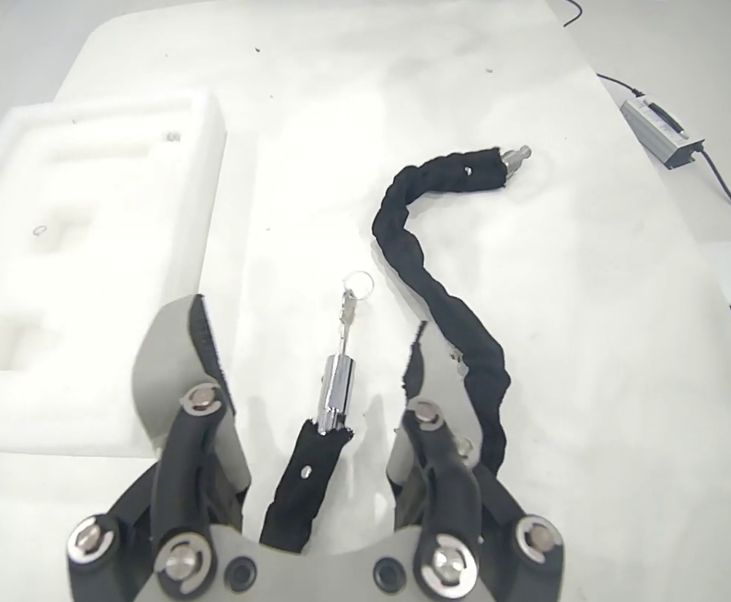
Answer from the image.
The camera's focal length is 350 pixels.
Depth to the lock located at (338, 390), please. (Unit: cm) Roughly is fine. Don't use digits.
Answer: Twenty-one centimetres.
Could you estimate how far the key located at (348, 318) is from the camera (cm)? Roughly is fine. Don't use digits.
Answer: Twenty-four centimetres.
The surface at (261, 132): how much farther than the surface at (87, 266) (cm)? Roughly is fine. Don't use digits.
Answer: Twelve centimetres.
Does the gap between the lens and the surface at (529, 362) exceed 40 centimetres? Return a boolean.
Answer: False
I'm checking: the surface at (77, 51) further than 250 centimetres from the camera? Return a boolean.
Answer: False
